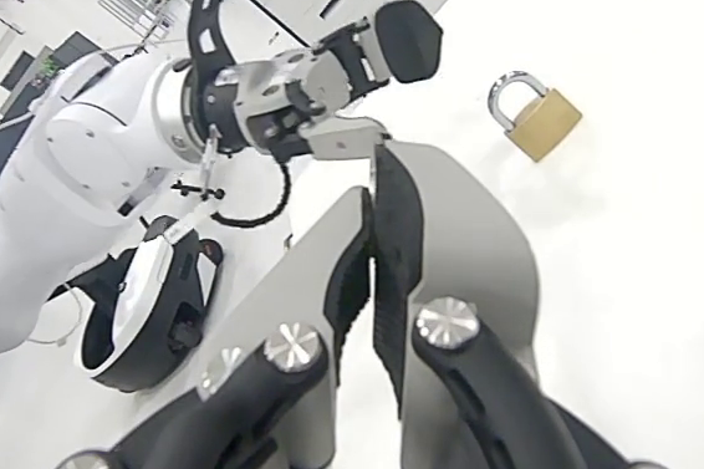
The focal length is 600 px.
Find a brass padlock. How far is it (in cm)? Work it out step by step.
Location: (551, 115)
Edges: (507, 132), (550, 89)
Span in the image = sqrt((550 - 507)^2 + (132 - 89)^2) = 61 px
Physical span: about 3.9 cm
Depth = focal length * physical span / span in the image = 600 * 3.9 / 61 = 38.4 cm
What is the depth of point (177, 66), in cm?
39.8
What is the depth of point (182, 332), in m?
2.611
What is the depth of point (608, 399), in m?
0.272
